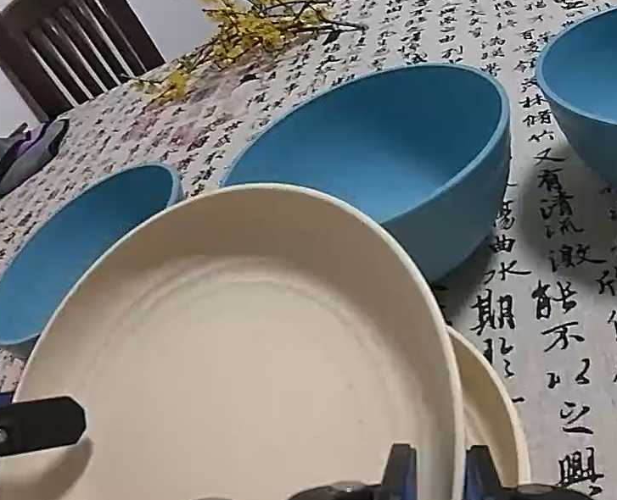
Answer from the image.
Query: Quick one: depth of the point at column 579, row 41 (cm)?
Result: Maybe 31.7 centimetres.
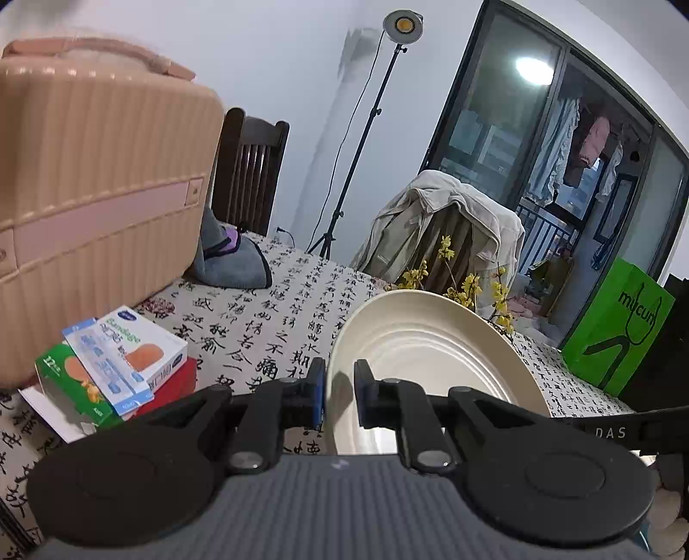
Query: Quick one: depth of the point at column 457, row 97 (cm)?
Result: Maybe 166.1 centimetres.
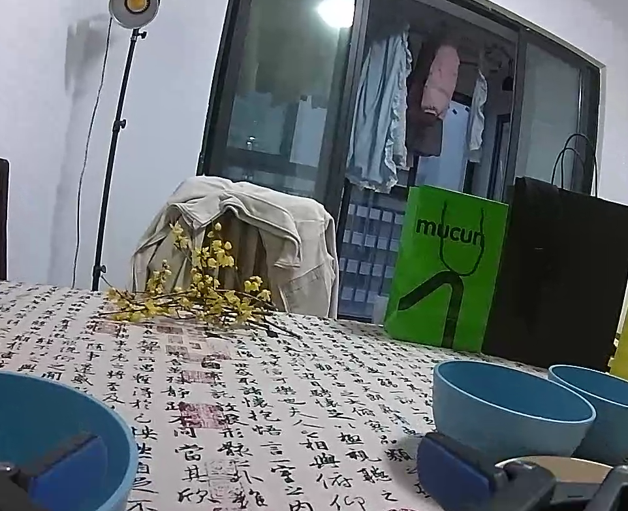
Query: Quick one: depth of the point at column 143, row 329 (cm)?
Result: Maybe 62.4 centimetres.
